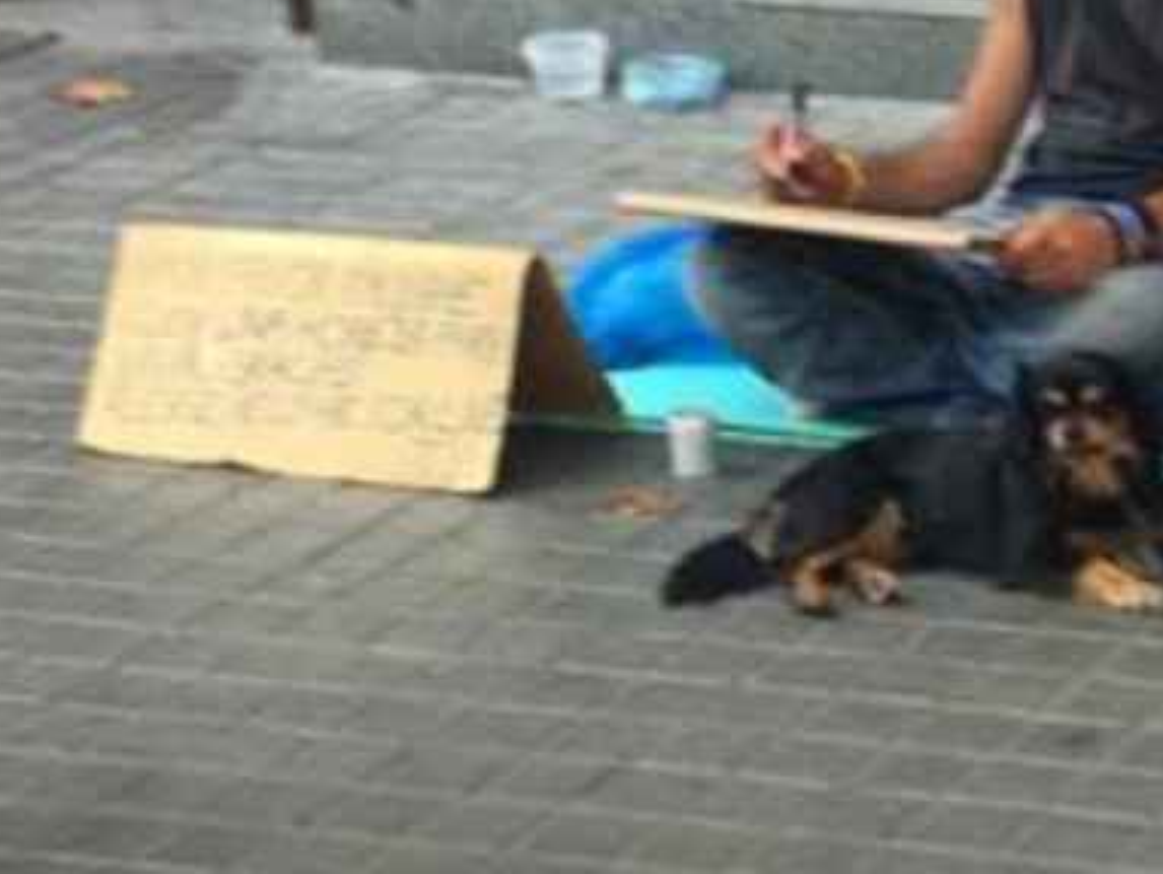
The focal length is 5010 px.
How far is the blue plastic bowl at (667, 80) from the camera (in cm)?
740.6
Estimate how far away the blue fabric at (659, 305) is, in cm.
611.7
